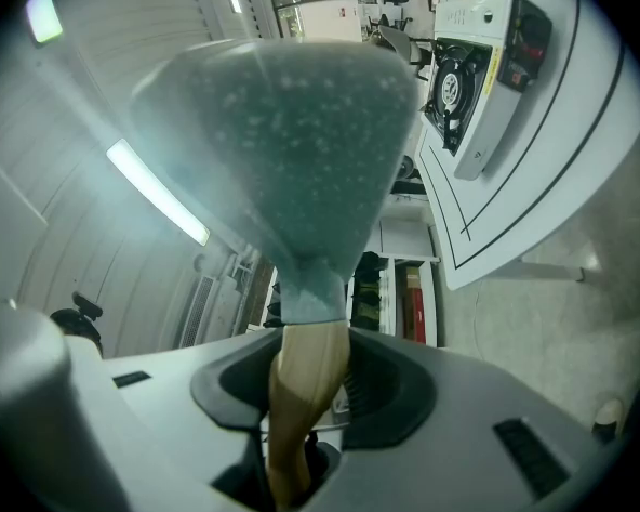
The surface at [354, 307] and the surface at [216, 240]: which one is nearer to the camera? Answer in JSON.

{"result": "surface at [354, 307]"}

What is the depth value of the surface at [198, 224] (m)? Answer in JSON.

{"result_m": 1.32}

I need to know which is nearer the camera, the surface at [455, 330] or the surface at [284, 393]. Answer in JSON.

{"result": "surface at [284, 393]"}

